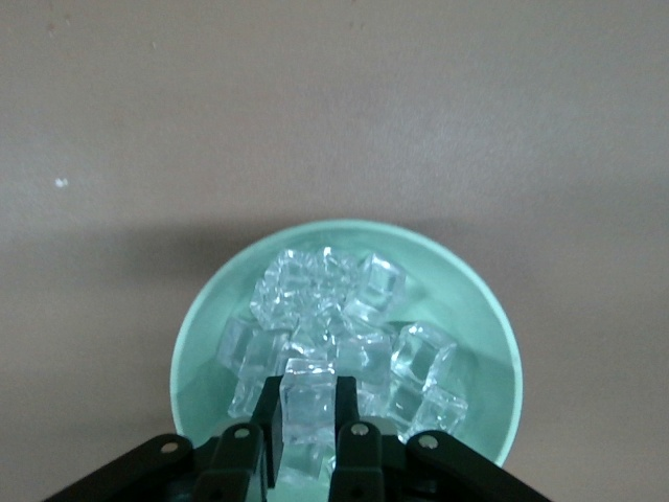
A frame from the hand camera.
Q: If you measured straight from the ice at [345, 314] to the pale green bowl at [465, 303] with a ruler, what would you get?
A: 5.2 cm
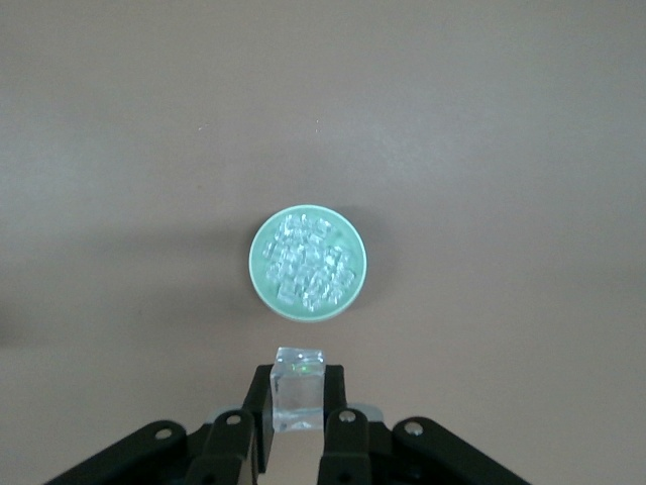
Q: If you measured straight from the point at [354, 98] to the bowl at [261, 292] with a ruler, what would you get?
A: 25.7 cm
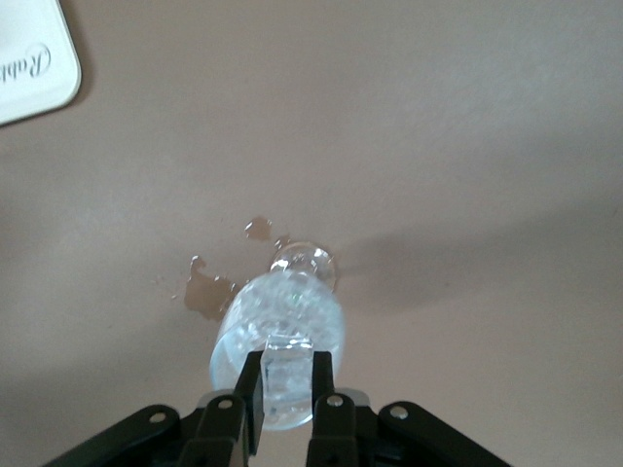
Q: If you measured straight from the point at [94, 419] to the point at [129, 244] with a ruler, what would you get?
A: 21.6 cm
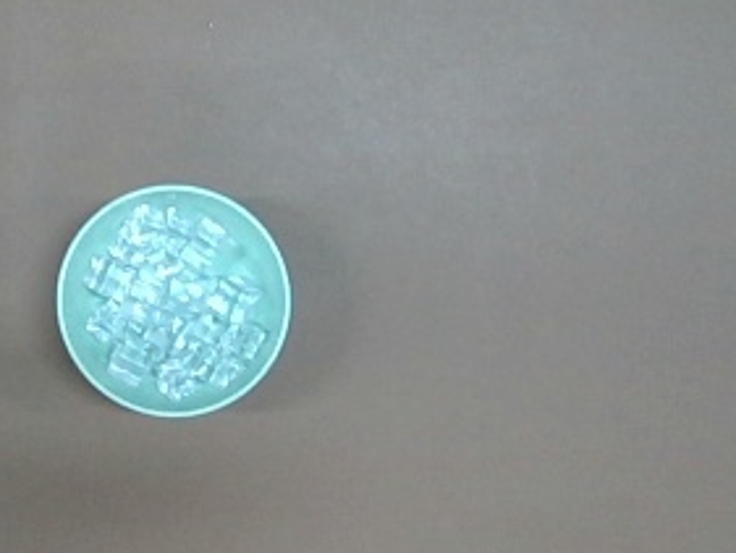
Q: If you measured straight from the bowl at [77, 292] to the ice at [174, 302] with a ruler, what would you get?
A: 5.9 cm
